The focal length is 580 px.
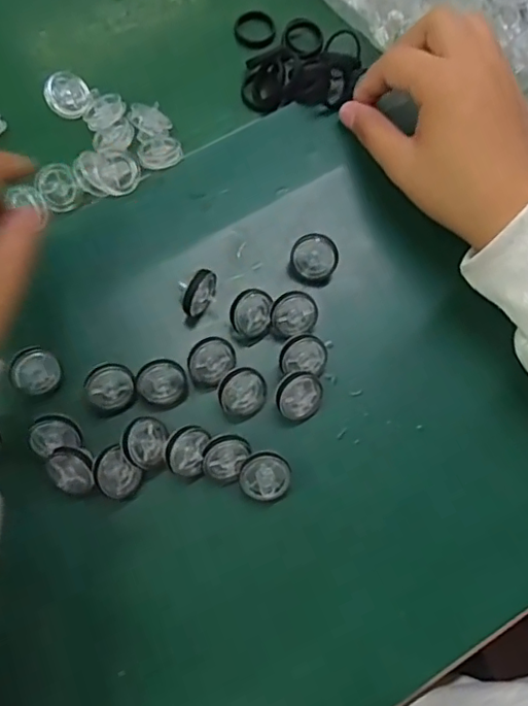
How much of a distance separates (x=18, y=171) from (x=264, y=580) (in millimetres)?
226

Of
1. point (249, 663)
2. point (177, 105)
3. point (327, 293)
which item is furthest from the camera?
point (177, 105)

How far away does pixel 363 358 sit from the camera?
314 millimetres

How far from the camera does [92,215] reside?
1.029 ft

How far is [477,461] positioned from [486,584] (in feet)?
0.198

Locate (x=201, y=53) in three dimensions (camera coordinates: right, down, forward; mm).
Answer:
(-55, -263, 513)

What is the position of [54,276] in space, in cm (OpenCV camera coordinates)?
(-10.9, -4.0, 30.2)

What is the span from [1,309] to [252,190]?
16.4 cm

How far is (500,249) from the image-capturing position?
0.271m

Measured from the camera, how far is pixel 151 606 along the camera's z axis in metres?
0.283

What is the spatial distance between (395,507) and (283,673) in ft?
0.322

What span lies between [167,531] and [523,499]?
0.590ft

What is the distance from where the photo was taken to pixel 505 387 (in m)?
0.302

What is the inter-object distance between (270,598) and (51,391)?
0.151 meters

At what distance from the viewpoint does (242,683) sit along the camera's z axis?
279 mm

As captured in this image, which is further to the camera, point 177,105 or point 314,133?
point 177,105

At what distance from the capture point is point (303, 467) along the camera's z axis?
1.001ft

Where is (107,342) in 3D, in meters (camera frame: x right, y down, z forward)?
(-0.084, -0.006, 0.311)

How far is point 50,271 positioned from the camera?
301 mm

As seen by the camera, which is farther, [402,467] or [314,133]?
[314,133]

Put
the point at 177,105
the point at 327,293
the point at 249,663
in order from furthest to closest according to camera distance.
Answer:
the point at 177,105 > the point at 327,293 > the point at 249,663

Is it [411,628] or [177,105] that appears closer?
[411,628]

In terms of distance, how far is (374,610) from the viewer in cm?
29.2
